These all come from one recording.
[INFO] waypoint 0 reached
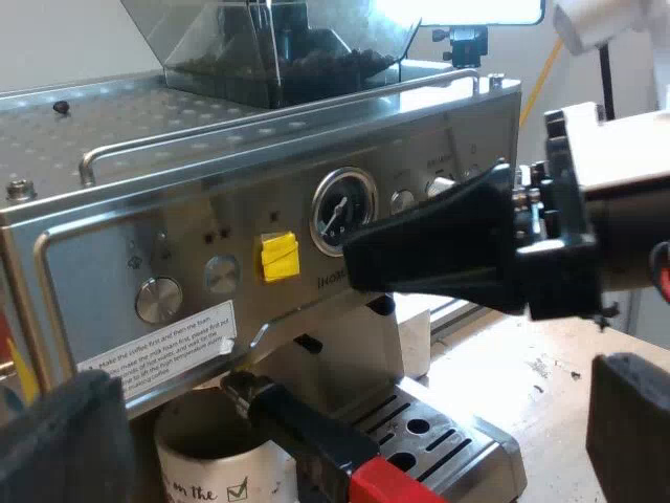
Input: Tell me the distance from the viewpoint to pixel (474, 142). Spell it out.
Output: fifteen inches
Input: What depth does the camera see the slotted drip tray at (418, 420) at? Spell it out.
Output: twenty inches
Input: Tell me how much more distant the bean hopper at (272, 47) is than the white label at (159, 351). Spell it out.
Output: three inches
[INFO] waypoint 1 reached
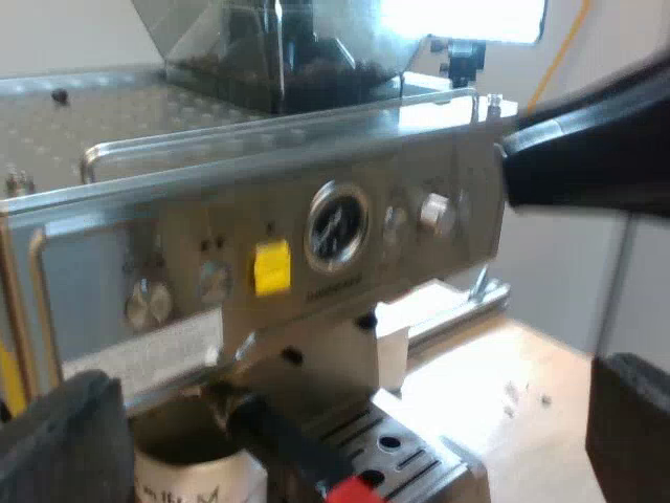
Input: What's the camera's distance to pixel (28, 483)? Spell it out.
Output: four inches
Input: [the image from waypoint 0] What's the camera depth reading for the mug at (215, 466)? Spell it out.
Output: fourteen inches
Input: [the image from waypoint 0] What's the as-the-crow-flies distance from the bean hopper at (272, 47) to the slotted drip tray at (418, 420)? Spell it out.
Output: twelve inches
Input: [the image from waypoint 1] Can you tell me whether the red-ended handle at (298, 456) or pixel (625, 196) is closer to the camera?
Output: pixel (625, 196)
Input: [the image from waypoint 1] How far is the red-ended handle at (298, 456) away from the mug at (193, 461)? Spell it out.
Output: four inches
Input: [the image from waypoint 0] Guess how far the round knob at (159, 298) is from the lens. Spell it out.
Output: ten inches
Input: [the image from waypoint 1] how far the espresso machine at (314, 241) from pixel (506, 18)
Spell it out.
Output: forty-two inches
